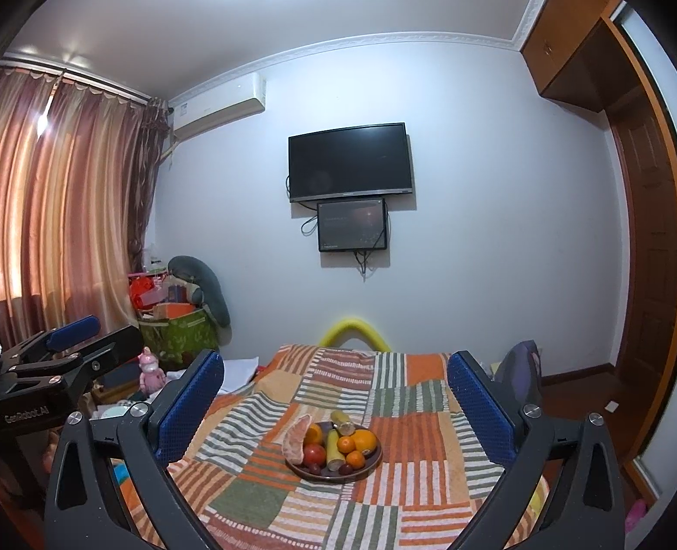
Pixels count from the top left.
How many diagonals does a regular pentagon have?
A regular pentagon has five diagonals.
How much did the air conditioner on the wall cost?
Can't tell from a photo
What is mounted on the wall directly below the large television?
A smaller dark screen is mounted directly below the large television.
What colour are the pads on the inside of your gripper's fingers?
Dark blue
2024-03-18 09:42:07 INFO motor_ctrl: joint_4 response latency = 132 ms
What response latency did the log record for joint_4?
The log recorded a response latency of 132 ms for joint_4.
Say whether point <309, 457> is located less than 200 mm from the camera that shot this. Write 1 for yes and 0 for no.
0
